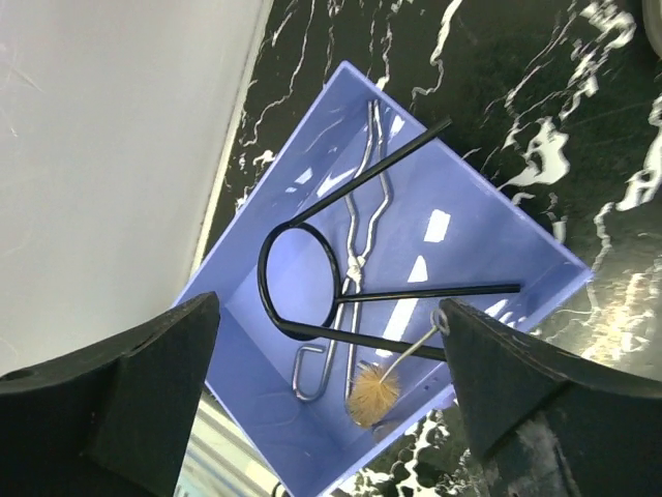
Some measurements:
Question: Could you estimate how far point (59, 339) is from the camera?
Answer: Point (59, 339) sits about 33.6cm away.

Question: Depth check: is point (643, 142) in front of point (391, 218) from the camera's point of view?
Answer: yes

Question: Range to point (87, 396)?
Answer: Close to 6.9cm.

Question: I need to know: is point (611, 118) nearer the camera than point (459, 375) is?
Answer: no

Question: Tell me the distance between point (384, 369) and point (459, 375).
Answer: 18.0cm

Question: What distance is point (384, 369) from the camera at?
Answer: Estimated at 29.7cm.

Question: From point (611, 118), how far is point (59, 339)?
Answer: It comes to 43.2cm.

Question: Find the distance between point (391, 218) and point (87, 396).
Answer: Roughly 23.9cm.

